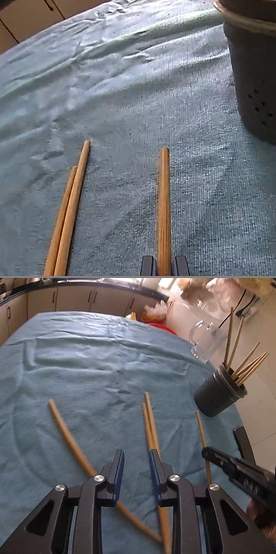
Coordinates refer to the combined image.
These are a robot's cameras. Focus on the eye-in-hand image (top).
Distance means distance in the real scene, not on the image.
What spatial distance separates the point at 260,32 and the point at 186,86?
121mm

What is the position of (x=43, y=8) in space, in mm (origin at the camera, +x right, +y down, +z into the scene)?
(-542, -763, 1346)

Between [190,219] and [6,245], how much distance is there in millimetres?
153

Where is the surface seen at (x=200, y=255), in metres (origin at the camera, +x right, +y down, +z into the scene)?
(0.034, 0.063, 0.132)

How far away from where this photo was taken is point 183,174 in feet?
0.56

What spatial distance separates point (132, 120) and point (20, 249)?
0.14 metres

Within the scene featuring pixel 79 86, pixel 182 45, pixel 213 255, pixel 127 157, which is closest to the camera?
pixel 213 255

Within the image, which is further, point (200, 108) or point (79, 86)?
point (79, 86)

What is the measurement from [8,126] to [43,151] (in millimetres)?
99

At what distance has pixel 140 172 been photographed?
0.604 ft

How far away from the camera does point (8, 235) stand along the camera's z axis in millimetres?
197

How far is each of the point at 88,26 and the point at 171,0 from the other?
0.453 ft

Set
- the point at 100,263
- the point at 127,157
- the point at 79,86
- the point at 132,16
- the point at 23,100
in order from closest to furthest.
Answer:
1. the point at 100,263
2. the point at 127,157
3. the point at 79,86
4. the point at 23,100
5. the point at 132,16

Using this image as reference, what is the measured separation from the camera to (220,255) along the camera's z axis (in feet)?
0.42

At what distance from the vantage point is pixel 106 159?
20.4 centimetres

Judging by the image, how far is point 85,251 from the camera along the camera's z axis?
6.30 inches

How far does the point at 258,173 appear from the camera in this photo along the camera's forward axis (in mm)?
150

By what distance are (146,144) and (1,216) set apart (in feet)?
0.48

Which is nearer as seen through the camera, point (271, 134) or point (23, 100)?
point (271, 134)

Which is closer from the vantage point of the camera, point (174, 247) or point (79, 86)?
point (174, 247)

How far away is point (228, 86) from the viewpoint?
20.6 cm

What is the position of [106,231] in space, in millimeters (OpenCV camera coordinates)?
(-21, 59, 164)

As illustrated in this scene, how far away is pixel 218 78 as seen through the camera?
21.7 cm
